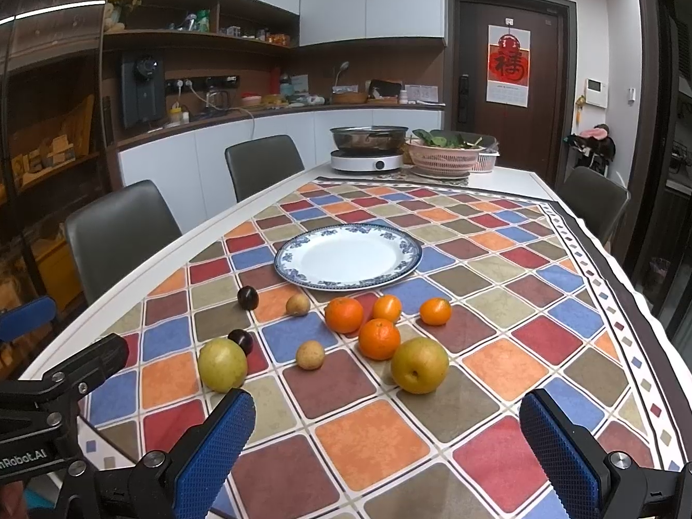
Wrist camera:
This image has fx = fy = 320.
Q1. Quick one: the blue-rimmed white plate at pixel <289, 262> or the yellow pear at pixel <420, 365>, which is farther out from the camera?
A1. blue-rimmed white plate

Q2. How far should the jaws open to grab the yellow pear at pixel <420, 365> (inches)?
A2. 1.8

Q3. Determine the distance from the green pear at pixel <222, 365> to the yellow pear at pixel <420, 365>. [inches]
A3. 6.6

